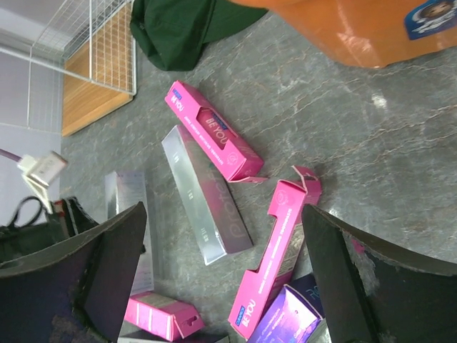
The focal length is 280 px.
How much approach distance remains between the fingertips and the hot pink toothpaste box seen at (262, 284), in centimetres? Answer: 0.9 cm
To center the gripper on the hot pink toothpaste box seen at (262, 284), go left or right? Answer: right
Tell me the gap between the fingertips and the silver-grey box seen at (124, 186). Use centimetres. Answer: 30.3 cm
